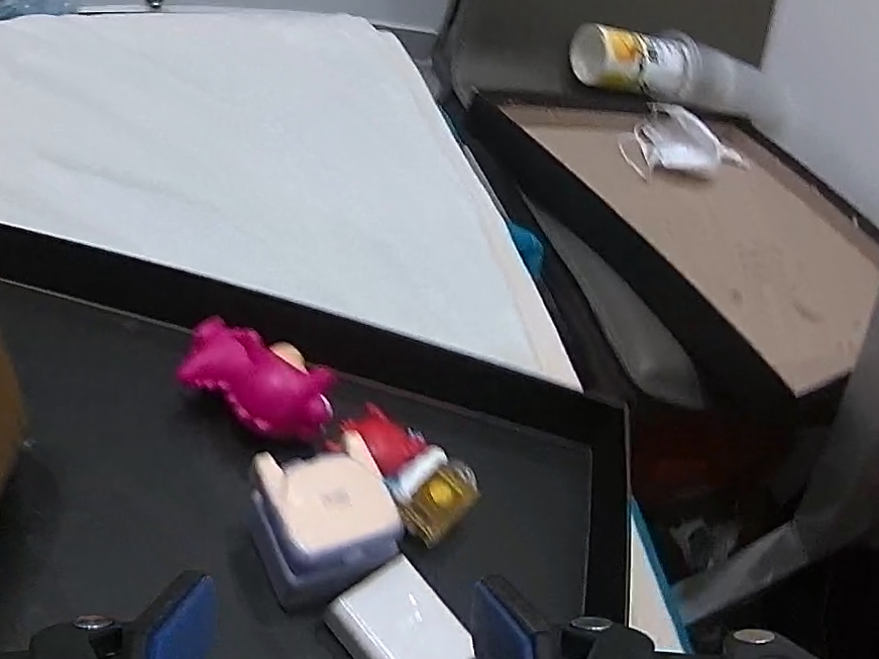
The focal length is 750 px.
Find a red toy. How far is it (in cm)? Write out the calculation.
Position in the image: (391, 445)
Endpoints: (364, 414), (408, 462)
Span in pixels = √((408 − 364)² + (462 − 414)²) = 65 px
Actual span ≈ 2.7 cm
Depth = focal length × actual span ÷ span in pixels = 750 × 2.7 ÷ 65 = 31.2 cm
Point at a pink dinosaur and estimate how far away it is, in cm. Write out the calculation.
Position in the image: (279, 395)
Endpoints: (192, 348), (330, 417)
Span in pixels = √((330 − 192)² + (417 − 348)²) = 154 px
Actual span ≈ 6.6 cm
Depth = focal length × actual span ÷ span in pixels = 750 × 6.6 ÷ 154 = 32.1 cm
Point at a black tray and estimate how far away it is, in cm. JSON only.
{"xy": [127, 490], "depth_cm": 30.0}
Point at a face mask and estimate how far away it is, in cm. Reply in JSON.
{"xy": [671, 139], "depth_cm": 65.2}
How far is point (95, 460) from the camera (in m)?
0.31
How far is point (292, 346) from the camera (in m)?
0.33
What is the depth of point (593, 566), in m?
0.32
